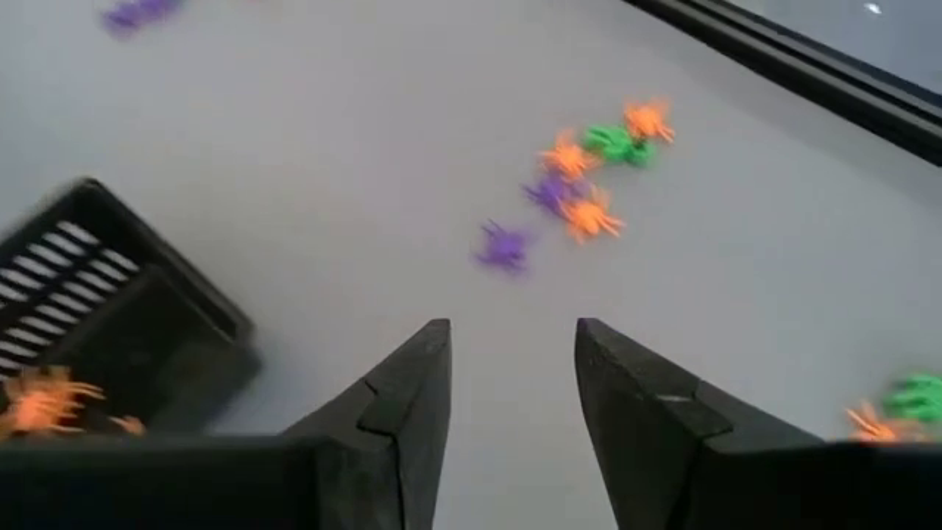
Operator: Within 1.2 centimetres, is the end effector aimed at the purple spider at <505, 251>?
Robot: no
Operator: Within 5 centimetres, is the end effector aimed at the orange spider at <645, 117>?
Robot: no
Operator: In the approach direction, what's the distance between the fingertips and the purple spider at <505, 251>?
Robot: Roughly 13.1 centimetres ahead of the tips.
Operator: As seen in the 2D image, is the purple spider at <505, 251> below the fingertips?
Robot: No.
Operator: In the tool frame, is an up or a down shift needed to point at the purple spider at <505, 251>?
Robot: Move the gripper down.
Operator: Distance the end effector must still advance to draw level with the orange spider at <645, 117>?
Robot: Around 18.3 centimetres forward.
